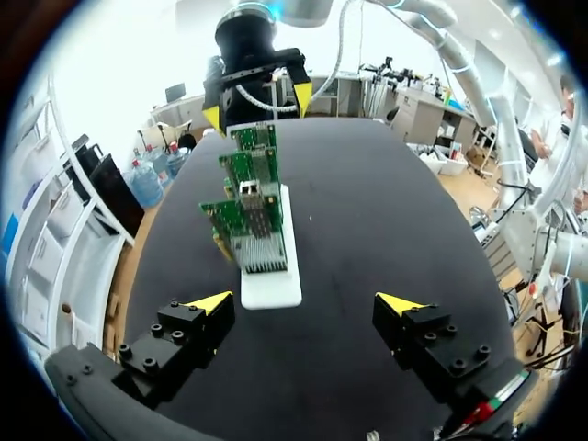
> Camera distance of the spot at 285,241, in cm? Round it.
It's about 29cm away.
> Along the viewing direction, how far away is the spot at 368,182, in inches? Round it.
I'd say 15in.
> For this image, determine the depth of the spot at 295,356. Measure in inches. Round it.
7in or so.
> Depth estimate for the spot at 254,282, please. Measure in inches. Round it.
The depth is 10in.
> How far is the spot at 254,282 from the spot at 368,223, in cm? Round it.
My estimate is 21cm.
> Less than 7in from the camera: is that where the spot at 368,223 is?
no
